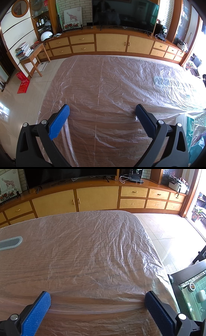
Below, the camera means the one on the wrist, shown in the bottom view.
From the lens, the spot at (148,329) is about 8.5cm away.
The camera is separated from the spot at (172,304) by 10.3cm.
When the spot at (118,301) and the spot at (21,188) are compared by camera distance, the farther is the spot at (21,188).
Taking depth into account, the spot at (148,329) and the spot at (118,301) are 4.4cm apart.
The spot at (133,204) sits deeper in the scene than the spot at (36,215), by 28.2cm.
